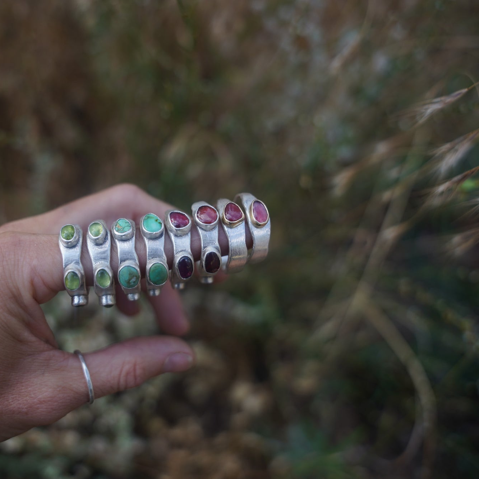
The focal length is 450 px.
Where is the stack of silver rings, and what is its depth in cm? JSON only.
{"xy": [156, 249], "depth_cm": 11.6}
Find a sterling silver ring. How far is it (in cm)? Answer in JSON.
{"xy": [101, 262], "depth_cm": 11.4}
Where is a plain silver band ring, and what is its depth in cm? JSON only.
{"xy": [86, 377], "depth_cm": 12.4}
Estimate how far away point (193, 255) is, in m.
0.121
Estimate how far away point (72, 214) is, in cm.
14.3
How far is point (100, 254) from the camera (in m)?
0.115
